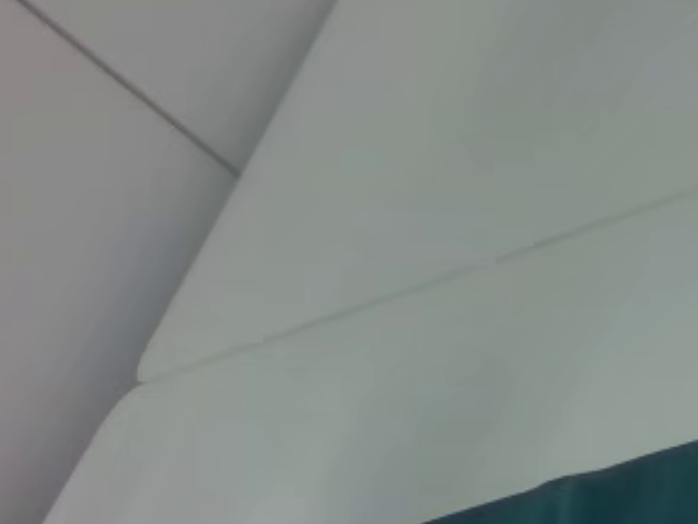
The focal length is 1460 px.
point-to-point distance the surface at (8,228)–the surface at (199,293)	14 centimetres.
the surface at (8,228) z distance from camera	99 centimetres.
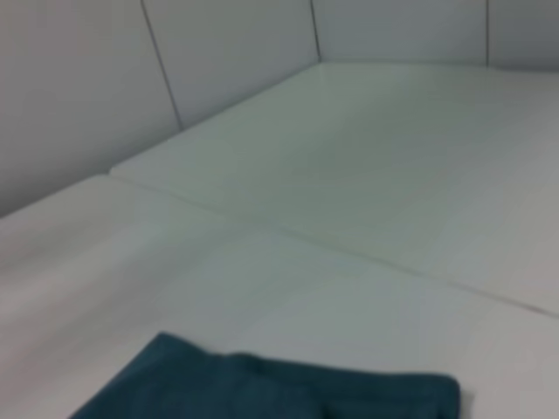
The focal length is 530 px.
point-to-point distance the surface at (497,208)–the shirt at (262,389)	32 centimetres.
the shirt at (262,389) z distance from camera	40 centimetres.
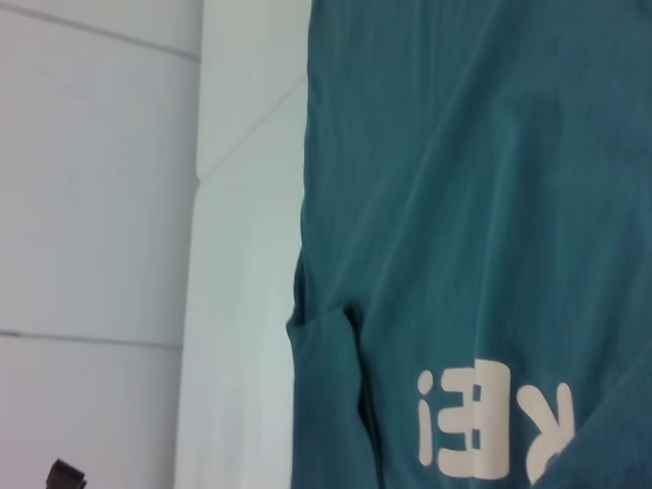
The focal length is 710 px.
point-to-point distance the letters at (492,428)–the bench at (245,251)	41 centimetres.
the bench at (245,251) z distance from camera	71 centimetres.
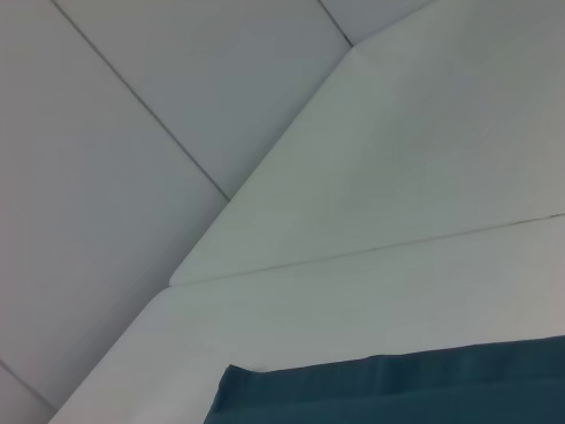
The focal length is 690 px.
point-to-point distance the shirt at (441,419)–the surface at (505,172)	25 centimetres.
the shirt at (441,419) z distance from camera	40 centimetres.
